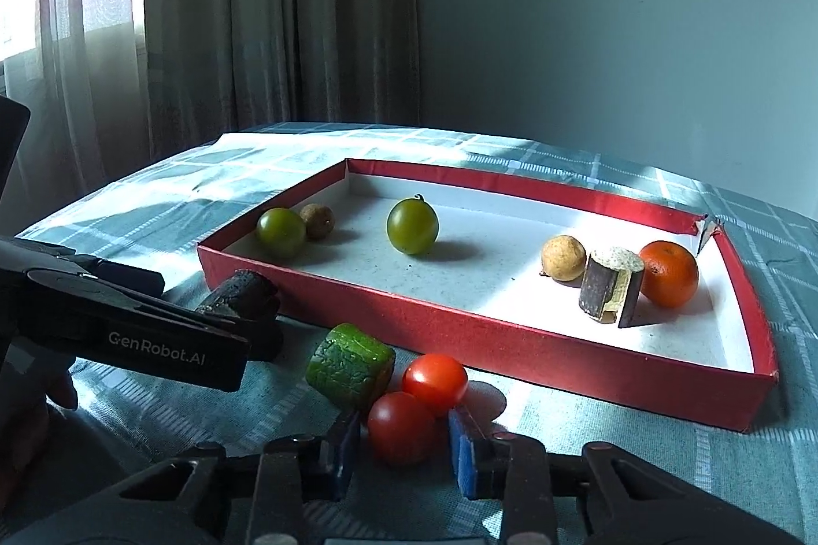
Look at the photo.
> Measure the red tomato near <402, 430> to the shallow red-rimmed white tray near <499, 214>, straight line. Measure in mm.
244 millimetres
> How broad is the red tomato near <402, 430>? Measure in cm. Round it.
2 centimetres
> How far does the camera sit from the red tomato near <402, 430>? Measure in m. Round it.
0.14 metres
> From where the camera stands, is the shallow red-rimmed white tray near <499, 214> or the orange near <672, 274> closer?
the orange
